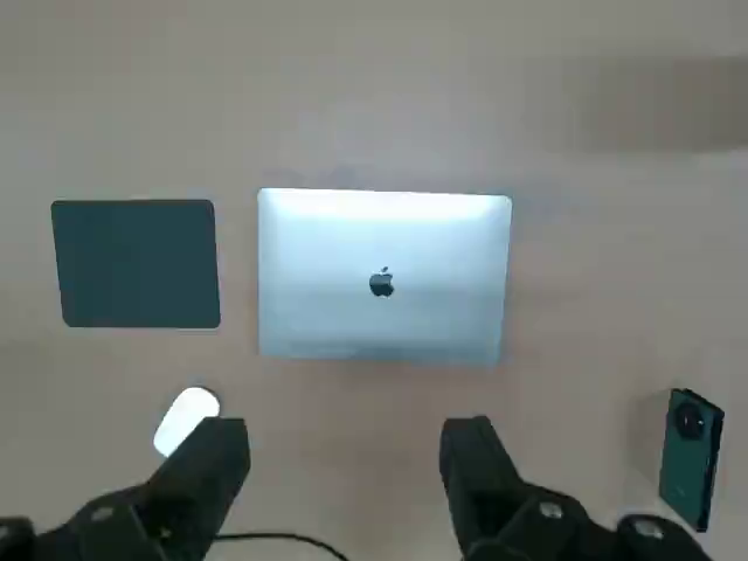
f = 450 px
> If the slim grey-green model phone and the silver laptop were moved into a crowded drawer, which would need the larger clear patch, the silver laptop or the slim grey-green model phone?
The silver laptop
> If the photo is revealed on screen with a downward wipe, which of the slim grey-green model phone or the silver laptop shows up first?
The silver laptop
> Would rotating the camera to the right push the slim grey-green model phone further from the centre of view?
No
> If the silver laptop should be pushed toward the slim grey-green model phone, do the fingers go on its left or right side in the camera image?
Left
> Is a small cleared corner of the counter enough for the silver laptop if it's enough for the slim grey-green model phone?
No
